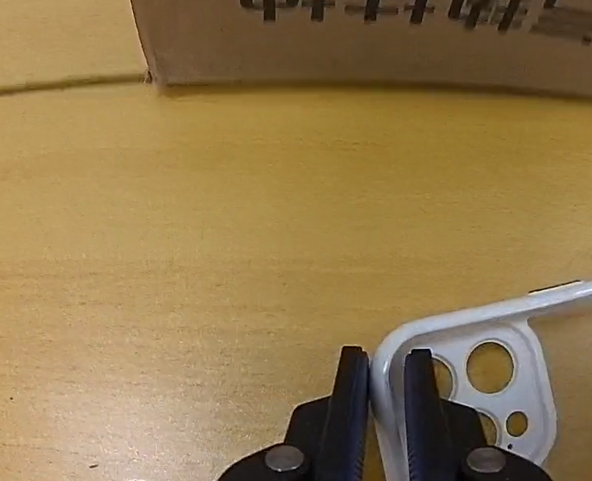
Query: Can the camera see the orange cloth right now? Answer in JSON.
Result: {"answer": false}
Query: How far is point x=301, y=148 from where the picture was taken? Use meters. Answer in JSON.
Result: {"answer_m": 0.17}
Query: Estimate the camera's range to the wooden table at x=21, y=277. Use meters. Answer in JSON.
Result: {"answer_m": 0.15}
